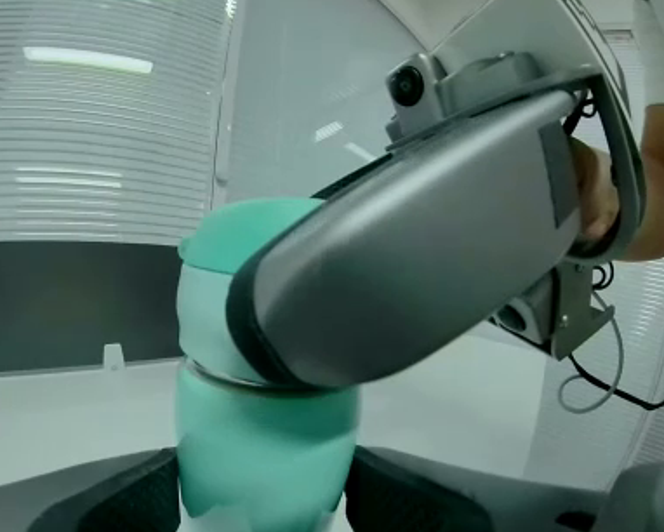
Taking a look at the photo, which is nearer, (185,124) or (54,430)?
(54,430)

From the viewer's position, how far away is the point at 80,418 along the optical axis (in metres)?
0.205

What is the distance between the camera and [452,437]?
0.341m

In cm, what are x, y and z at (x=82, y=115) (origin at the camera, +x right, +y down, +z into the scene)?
(-45.6, -33.5, 35.6)

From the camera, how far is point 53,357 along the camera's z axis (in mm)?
284

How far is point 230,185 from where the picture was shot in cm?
60.2

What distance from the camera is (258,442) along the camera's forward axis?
0.051 meters

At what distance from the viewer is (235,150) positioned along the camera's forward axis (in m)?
0.611

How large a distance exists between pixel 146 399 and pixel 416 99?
1.509 ft

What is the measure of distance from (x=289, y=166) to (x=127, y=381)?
26.05 inches

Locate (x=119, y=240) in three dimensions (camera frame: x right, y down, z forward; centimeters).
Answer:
(-40.8, -7.0, 41.5)

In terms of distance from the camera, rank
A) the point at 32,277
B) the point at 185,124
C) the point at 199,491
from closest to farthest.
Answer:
1. the point at 199,491
2. the point at 32,277
3. the point at 185,124

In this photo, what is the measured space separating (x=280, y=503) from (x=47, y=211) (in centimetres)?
58.9

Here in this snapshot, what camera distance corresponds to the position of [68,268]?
320mm

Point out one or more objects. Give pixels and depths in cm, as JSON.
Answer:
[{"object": "bottle", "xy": [261, 458], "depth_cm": 5.1}]

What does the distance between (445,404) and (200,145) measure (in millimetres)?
751

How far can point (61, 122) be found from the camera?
0.326 meters

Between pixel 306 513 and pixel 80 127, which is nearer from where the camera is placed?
pixel 306 513
